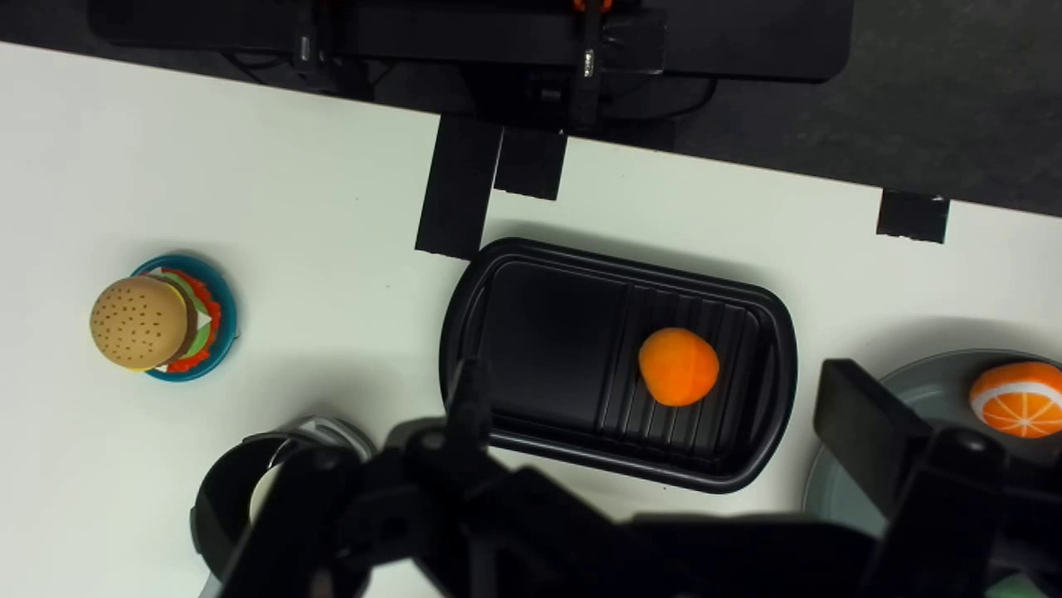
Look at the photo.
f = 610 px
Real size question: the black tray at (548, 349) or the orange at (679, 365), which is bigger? the black tray
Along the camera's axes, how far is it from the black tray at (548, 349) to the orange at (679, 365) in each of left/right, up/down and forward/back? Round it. right 4 in / down 0 in / back 2 in
